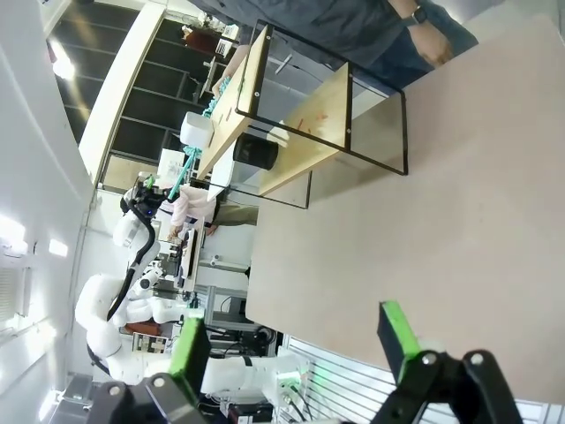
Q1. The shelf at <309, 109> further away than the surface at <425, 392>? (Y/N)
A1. Y

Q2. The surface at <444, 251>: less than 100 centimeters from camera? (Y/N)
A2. Y

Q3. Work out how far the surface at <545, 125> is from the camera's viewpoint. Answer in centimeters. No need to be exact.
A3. 33 centimeters

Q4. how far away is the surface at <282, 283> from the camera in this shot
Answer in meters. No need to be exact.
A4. 1.00 meters

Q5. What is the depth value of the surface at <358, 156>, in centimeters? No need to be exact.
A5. 55 centimeters

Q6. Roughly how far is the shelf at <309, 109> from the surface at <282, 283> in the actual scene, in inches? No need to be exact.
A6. 22 inches

